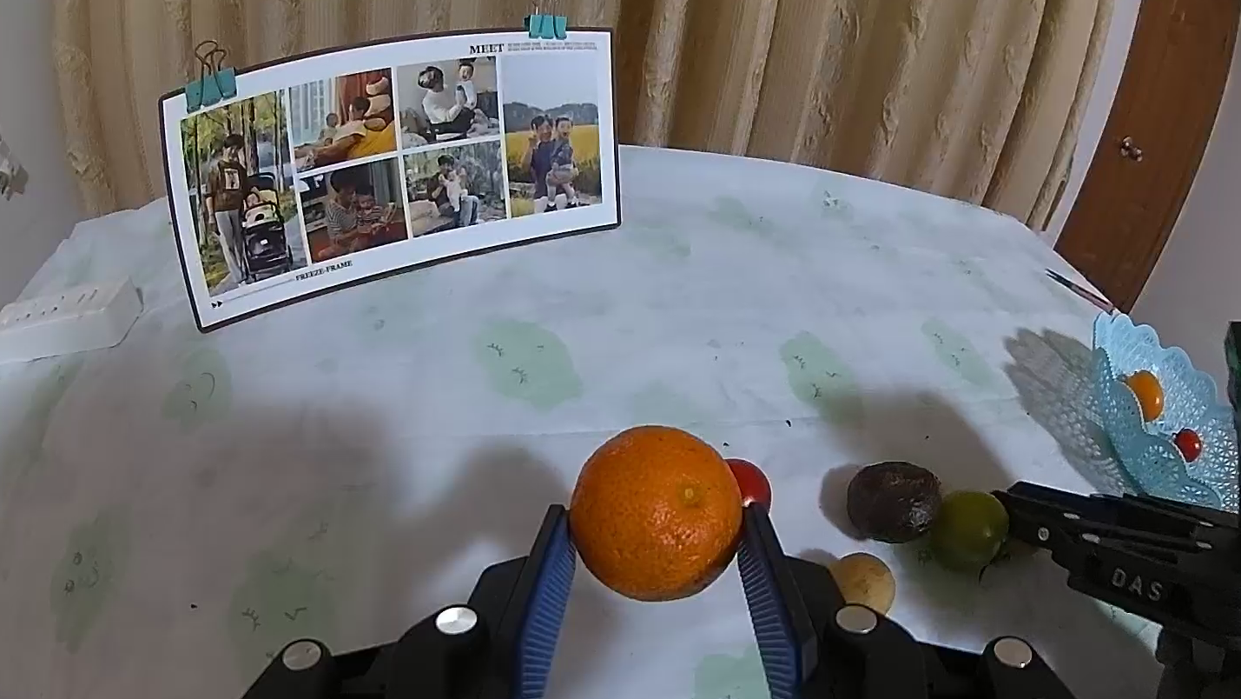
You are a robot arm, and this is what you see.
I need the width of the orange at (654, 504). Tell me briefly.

About 3.6 centimeters, judging by the image.

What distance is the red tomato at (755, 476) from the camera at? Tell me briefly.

Approximately 18.9 centimeters.

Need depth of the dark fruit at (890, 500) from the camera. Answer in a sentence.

It's roughly 19.2 centimeters from the lens.

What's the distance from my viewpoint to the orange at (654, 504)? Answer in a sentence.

That's 10.4 centimeters.

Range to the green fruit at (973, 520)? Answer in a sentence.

I'd say 18.3 centimeters.

